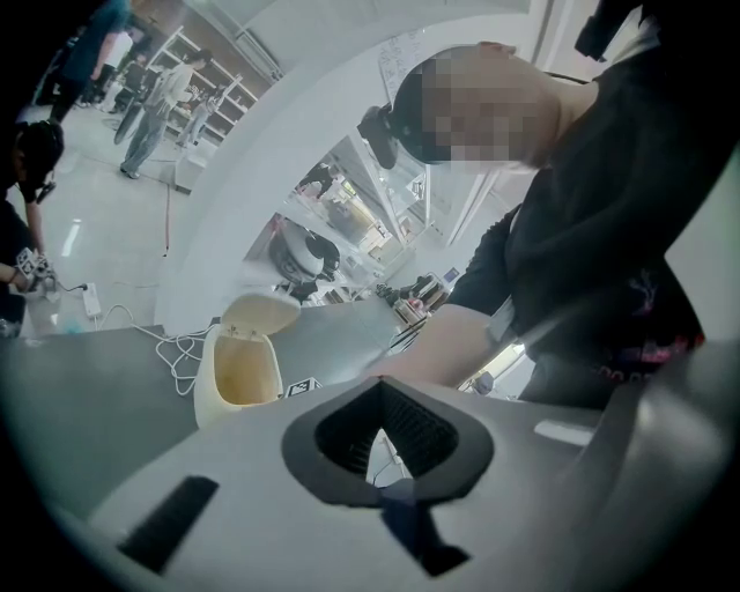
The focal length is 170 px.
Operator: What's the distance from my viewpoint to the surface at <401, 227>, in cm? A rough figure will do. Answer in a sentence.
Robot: The range from the camera to the surface at <401, 227> is 172 cm.
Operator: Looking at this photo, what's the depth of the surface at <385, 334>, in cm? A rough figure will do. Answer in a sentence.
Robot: The camera is separated from the surface at <385, 334> by 274 cm.
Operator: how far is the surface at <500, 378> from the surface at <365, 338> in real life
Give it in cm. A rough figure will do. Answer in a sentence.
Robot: The actual distance between the surface at <365, 338> and the surface at <500, 378> is close to 500 cm.
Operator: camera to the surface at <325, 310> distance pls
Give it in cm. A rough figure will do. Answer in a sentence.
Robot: From the viewpoint of this photo, the surface at <325, 310> is 188 cm away.
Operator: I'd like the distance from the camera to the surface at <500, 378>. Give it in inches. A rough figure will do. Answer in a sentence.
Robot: The estimated depth of the surface at <500, 378> from the camera is 173 in.
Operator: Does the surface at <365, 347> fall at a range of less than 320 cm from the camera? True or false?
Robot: true
